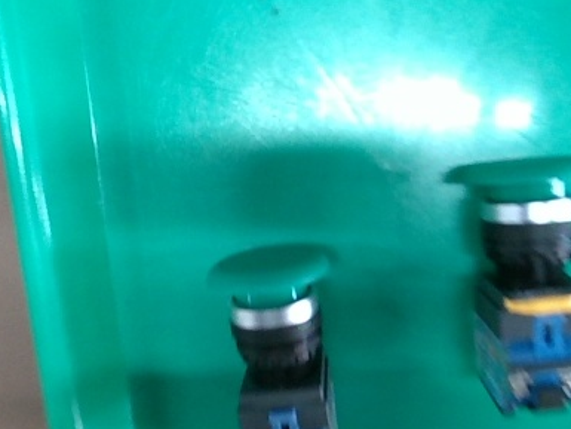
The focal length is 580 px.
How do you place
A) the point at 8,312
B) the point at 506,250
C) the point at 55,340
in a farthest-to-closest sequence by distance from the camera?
the point at 8,312 > the point at 55,340 > the point at 506,250

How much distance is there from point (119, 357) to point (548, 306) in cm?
15.2

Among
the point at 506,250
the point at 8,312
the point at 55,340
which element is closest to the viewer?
the point at 506,250

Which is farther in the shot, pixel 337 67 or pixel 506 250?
pixel 337 67

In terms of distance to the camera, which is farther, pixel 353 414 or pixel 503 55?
pixel 353 414

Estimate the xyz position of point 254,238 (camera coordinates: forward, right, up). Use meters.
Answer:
(0.207, -0.011, -0.009)

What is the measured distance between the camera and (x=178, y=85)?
203 mm

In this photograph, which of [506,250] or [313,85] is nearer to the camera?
[506,250]

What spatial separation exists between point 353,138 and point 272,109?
0.030 metres

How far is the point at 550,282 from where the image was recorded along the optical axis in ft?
0.556

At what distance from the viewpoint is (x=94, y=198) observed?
0.680 feet

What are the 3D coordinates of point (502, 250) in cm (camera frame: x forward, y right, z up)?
(17.4, 6.7, -1.1)

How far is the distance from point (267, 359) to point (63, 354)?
7.3cm

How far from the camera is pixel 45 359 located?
0.636 ft

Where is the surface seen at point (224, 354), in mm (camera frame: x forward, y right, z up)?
(214, -23, -53)

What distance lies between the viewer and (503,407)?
0.571 feet

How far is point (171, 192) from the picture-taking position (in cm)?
20.8

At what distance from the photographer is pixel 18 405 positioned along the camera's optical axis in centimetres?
22.4

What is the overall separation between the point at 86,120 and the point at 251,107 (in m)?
0.057

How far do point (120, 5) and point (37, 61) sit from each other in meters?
0.034

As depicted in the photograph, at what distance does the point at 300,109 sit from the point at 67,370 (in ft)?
0.393

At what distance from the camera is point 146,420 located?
21.9 cm

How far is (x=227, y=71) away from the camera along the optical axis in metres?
0.201
